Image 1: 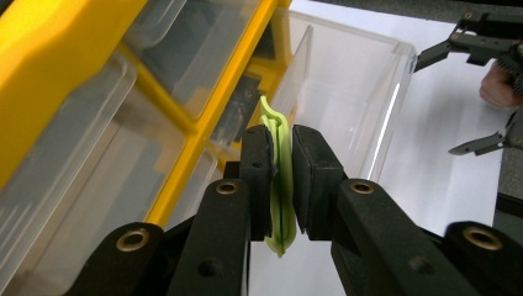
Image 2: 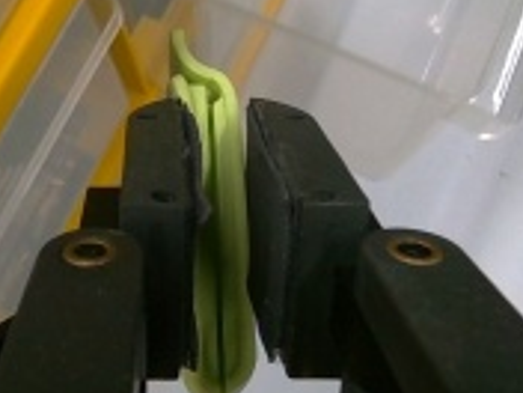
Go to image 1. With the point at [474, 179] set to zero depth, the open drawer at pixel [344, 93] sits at -74 mm.
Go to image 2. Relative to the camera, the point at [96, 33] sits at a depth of 164 mm.
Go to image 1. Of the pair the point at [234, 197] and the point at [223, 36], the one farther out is the point at [223, 36].
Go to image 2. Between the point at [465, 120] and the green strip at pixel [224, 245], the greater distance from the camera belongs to the point at [465, 120].
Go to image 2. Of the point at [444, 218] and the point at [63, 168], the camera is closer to the point at [63, 168].
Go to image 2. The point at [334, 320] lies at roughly 85 mm from the camera.
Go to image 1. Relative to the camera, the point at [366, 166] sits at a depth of 159 mm.
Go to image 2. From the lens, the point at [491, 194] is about 351 mm away.
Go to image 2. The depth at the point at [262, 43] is 171 mm.
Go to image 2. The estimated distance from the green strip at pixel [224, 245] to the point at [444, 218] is 271 mm.
